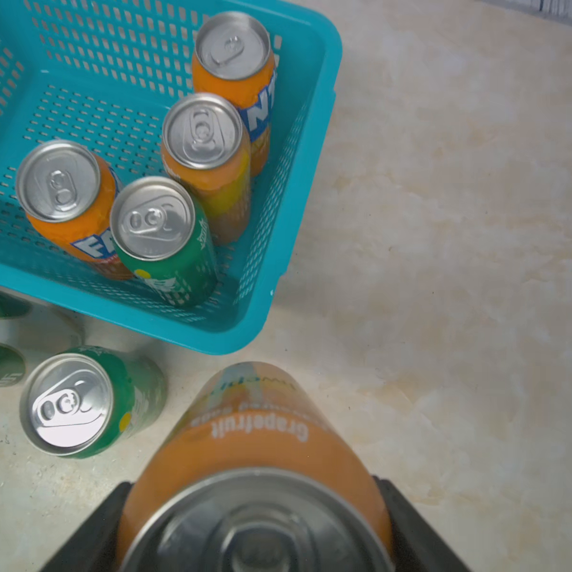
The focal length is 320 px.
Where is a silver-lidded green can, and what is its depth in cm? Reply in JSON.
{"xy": [94, 394], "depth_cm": 19.1}
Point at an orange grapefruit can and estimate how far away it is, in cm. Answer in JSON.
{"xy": [256, 493], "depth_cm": 6.4}
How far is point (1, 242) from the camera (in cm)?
31.5
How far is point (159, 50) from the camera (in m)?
0.30
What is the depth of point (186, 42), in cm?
29.3
